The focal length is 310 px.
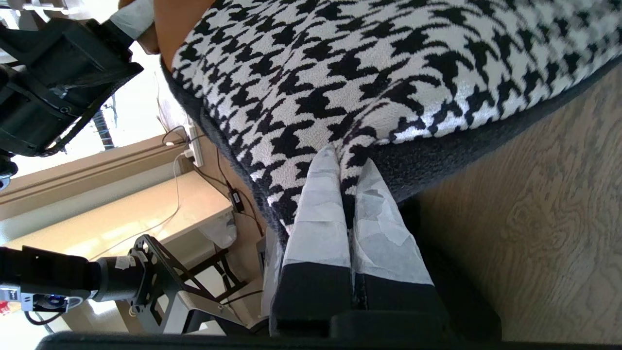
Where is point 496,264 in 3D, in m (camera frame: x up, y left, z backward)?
(-0.170, -0.349, -0.601)

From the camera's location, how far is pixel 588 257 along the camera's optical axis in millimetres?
483

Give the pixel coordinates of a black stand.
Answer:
[155, 286]

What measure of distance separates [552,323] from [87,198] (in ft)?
5.615

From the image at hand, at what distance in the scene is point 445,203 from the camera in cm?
63.6

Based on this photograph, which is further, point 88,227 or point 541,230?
point 88,227

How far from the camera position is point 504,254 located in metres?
0.583

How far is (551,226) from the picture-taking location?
0.505 meters

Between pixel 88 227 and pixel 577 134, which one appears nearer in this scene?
pixel 577 134

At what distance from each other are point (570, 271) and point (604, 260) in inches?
2.06

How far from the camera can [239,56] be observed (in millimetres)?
207

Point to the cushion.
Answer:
(388,63)

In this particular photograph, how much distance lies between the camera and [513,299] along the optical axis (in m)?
0.601

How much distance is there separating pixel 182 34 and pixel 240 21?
4.9cm

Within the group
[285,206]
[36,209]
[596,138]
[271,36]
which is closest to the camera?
[285,206]

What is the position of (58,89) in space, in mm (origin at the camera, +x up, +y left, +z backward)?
(78, 232, -284)

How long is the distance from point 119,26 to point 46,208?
4.783 feet

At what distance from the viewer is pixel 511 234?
0.558m

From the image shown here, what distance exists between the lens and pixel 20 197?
127.4 centimetres
